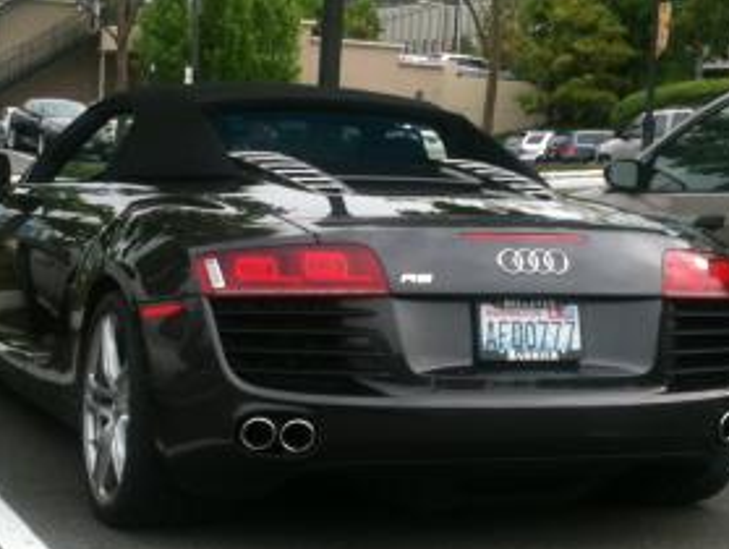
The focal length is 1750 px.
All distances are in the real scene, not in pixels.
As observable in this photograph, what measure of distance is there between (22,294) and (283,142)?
1.23 meters

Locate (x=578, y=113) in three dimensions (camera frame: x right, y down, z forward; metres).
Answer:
(7.83, -5.87, 64.36)

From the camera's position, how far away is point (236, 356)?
15.0 feet

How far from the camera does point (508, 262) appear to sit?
15.3 ft

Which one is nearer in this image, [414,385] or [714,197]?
[414,385]

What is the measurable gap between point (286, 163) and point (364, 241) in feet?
2.96

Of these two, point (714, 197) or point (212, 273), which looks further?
point (714, 197)

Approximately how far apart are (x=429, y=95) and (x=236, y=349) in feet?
208

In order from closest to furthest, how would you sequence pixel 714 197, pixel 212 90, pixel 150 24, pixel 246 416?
pixel 246 416
pixel 212 90
pixel 714 197
pixel 150 24

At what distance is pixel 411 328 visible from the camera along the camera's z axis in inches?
180

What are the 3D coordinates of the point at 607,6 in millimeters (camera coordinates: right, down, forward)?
(8887, -9800, 64485)

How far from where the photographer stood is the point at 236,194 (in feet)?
17.1

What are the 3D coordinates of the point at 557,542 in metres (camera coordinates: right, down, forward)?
(0.56, 0.78, 5.12)

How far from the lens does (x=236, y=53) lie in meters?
49.3

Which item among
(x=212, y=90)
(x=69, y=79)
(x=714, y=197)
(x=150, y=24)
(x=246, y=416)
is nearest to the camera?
(x=246, y=416)

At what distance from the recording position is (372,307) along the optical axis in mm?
4567

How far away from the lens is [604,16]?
6238 cm

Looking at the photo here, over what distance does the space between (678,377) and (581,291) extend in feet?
1.31

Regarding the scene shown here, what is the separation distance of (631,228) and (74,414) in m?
1.83

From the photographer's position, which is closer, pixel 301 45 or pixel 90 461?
pixel 90 461

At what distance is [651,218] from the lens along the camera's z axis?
523 cm

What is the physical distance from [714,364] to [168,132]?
1.92 meters

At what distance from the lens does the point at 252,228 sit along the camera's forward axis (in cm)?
474
